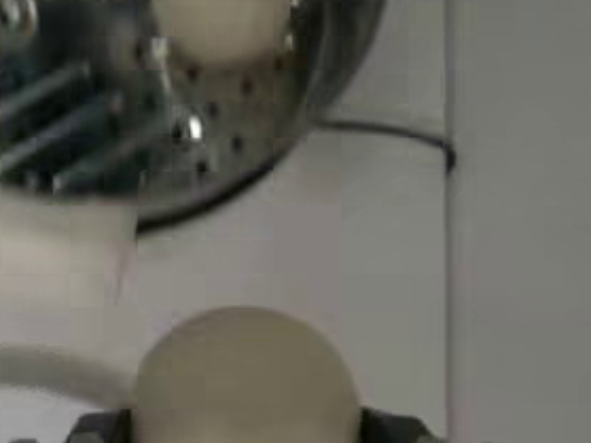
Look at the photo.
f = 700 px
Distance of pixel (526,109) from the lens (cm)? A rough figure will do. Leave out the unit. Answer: 62
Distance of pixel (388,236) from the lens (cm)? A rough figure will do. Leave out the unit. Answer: 56
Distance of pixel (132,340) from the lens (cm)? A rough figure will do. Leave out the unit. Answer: 48
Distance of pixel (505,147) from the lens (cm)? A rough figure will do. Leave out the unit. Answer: 61
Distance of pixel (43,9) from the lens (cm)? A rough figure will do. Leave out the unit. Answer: 36
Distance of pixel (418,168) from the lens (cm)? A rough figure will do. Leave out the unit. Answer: 58
